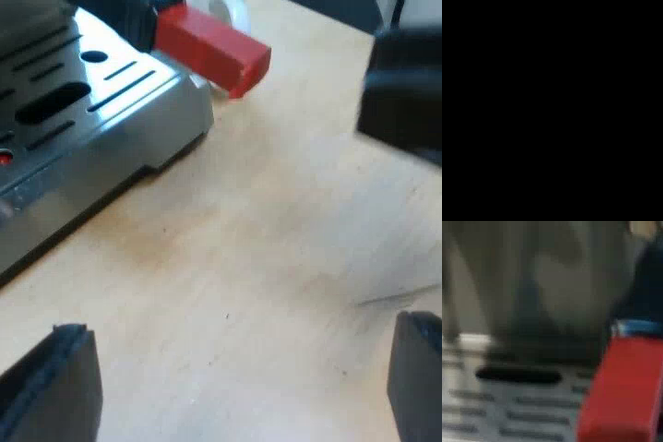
Check whether the spot at pixel (518, 267) lies at a greater depth than the spot at pixel (511, 418). Yes or no?
Yes.
How far into the scene is the spot at pixel (456, 401), counting from the camera? Report lengths in cm. A rough figure will do. Digits only.
36
Could you estimate how far the spot at pixel (536, 273) is from the camera? Report lengths in cm. A rough figure will do. Digits only.
40
Using depth, how far is the spot at pixel (473, 315) from the spot at pixel (456, 401)? Report lengths in cm. A rough figure will do. Digits only.
8
Distance of the spot at pixel (508, 232) from the lens? Report lengths in cm. A rough figure will do. Digits only.
39
Estimate the real-world distance between the spot at pixel (508, 232) and the spot at pixel (580, 334). Report lengths in cm. A rough figure will do. Digits only.
8
how far apart the spot at pixel (536, 273) and the spot at pixel (511, 418)
Report lengths in cm. A rough figure will do. Digits only.
10
